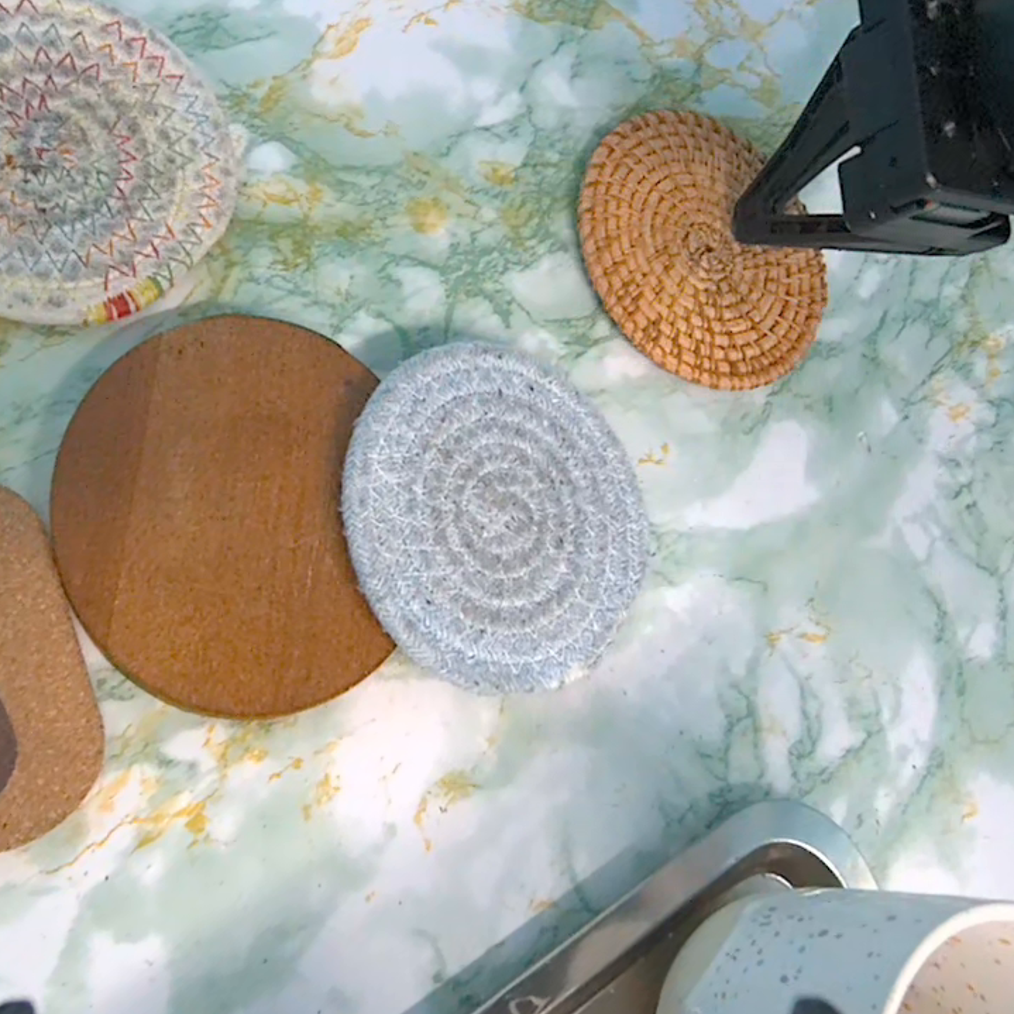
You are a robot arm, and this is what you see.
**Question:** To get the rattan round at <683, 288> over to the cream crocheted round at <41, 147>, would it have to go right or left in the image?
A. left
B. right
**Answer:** A. left

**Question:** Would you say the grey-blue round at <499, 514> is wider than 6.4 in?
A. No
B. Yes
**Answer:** A. No

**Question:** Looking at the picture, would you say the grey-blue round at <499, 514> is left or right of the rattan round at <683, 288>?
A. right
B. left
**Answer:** B. left

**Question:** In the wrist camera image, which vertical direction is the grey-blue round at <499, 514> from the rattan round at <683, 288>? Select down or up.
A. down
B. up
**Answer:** A. down

